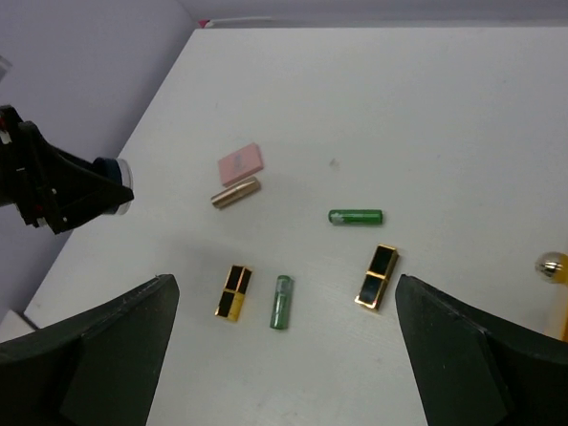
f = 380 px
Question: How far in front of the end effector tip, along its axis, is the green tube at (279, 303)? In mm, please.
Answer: approx. 158 mm

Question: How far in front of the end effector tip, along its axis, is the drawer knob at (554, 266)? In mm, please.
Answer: approx. 68 mm

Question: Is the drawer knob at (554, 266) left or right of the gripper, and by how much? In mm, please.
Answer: 185 mm right

